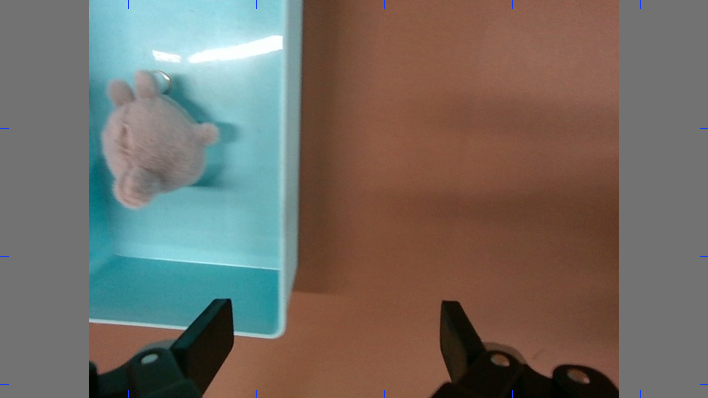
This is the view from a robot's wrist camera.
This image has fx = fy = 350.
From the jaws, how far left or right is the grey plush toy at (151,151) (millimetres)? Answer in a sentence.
The side-to-side move that centers the gripper on the grey plush toy at (151,151) is 178 millimetres to the left.
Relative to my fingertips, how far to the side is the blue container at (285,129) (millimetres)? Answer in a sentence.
The horizontal offset in the image from the tool tip to the blue container at (285,129) is 45 millimetres to the left.
